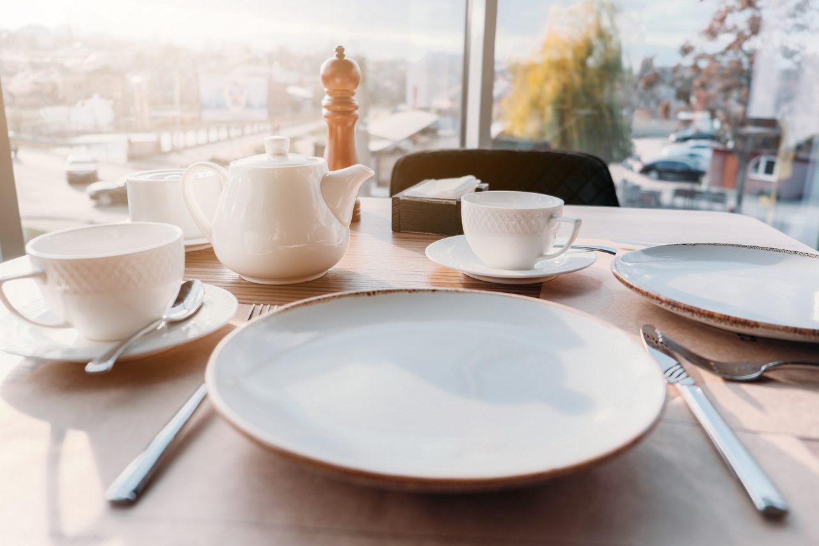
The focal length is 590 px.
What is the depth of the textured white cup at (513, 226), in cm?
62.6
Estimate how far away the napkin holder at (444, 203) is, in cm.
84.5
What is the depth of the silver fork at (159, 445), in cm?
31.2
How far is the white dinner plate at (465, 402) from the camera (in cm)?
35.9
